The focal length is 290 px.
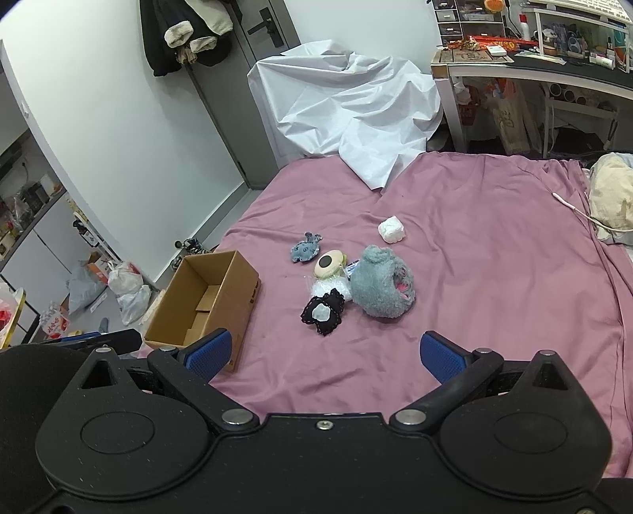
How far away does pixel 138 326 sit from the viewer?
1295 mm

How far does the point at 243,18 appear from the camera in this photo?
0.99m

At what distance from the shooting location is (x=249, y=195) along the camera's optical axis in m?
1.87

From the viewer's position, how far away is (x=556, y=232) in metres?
0.41

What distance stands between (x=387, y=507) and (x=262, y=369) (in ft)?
1.44

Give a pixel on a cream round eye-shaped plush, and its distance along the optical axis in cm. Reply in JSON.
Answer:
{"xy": [329, 263], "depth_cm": 50.3}

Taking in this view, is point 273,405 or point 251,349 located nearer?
point 273,405

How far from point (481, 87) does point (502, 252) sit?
708 mm

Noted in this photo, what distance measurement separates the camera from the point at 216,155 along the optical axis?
65.68 inches

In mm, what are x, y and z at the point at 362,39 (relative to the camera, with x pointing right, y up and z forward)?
(148, 858, 908)

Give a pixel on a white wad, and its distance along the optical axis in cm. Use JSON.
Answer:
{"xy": [391, 230], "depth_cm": 51.0}

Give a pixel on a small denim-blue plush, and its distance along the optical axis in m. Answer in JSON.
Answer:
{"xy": [305, 249], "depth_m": 0.572}

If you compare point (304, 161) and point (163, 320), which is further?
point (304, 161)

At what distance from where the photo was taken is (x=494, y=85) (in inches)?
28.76

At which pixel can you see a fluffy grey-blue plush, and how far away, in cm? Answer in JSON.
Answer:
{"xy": [380, 287], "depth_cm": 37.6}

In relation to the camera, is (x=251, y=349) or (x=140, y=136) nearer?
(x=251, y=349)

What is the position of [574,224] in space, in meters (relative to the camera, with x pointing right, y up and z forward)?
(0.459, 0.066, 0.397)

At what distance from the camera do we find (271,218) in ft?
2.35

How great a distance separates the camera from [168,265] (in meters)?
1.48

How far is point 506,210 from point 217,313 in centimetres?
54.1

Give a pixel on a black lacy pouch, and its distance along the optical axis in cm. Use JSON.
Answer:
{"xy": [323, 310], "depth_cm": 43.3}

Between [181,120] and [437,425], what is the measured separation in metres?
1.79
